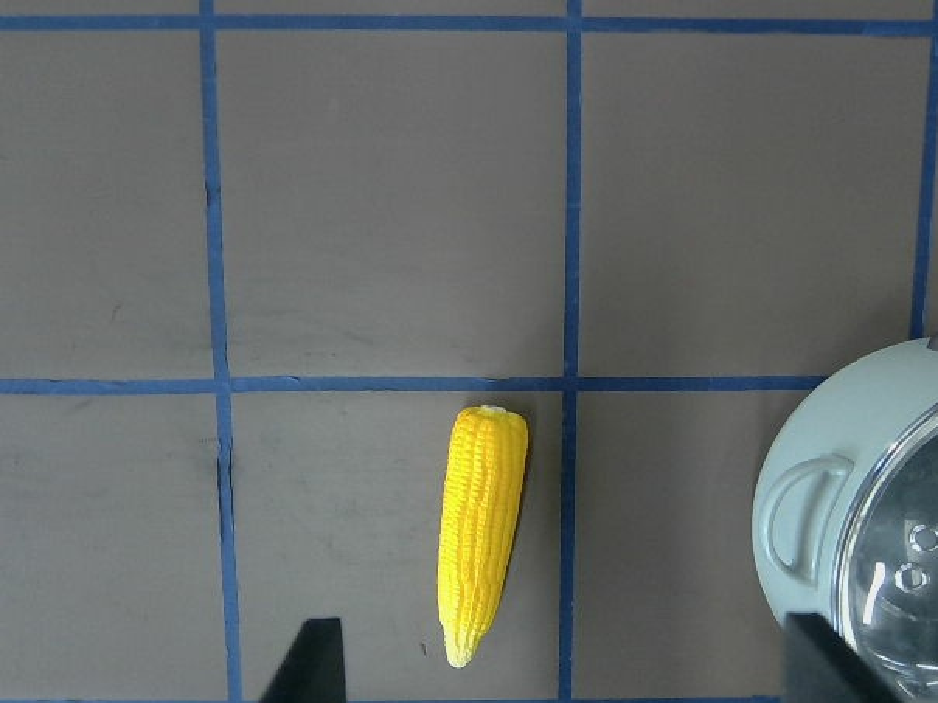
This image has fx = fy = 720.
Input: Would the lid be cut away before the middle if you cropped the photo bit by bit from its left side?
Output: no
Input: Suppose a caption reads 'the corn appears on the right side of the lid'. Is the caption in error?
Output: yes
